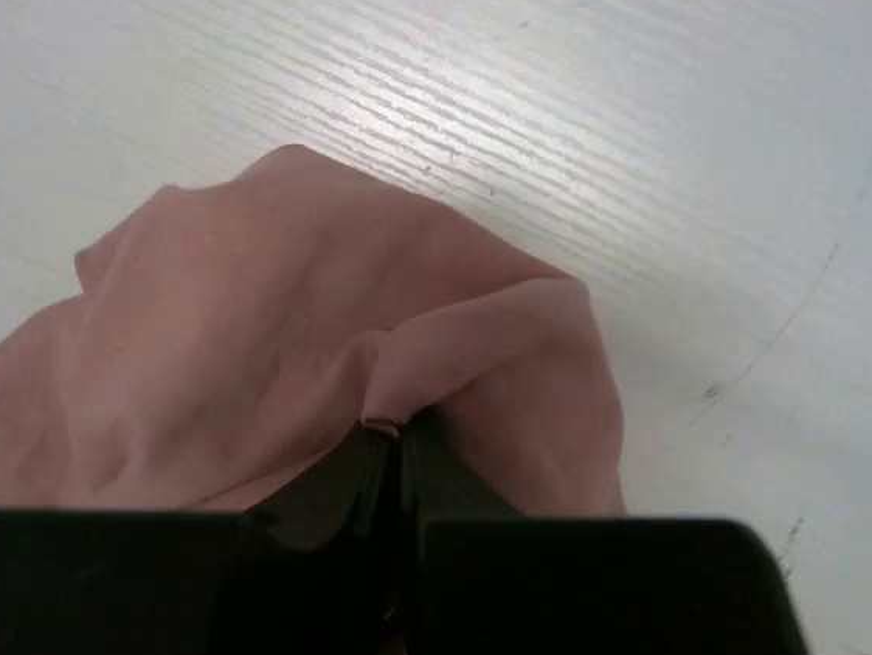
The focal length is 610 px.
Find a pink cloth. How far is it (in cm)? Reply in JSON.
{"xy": [278, 306], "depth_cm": 14.9}
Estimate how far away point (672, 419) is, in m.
0.171
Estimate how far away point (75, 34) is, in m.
0.161
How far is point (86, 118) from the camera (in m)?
0.166
